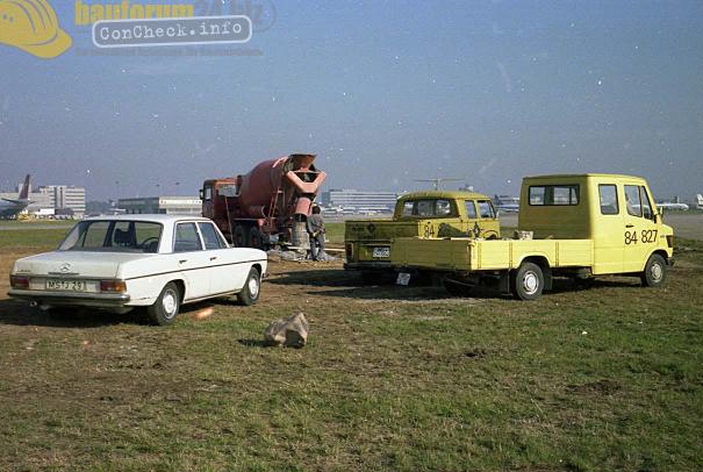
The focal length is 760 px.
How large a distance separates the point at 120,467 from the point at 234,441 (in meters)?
0.82

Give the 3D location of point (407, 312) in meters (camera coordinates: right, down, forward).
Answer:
(0.85, 1.17, 11.74)

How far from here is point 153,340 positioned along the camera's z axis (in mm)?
9235

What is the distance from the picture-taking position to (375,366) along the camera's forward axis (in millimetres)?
7749

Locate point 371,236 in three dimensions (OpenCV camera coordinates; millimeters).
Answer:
(400, 12, 15497)

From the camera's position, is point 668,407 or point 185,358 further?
point 185,358

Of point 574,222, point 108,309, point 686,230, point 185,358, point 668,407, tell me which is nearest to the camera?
point 668,407

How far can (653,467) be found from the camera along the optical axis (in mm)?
4789

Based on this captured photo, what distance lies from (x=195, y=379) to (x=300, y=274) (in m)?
11.6

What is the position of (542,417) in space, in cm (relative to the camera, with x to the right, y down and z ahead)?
(146, 139, 589)

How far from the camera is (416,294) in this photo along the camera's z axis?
14.1 meters

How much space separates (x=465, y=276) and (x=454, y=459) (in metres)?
8.08

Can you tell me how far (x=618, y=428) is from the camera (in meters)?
5.60

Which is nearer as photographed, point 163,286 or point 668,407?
point 668,407

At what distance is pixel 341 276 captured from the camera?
18.3m

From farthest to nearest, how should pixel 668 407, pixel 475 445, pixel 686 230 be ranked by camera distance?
pixel 686 230, pixel 668 407, pixel 475 445

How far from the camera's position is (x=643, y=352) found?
8.29m

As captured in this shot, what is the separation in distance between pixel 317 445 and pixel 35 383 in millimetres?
3194

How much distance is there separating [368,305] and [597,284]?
5838 mm

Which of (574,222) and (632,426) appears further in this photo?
(574,222)

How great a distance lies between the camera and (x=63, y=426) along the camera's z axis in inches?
222

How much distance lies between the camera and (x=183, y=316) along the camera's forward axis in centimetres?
1120

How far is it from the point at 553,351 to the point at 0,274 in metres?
14.5
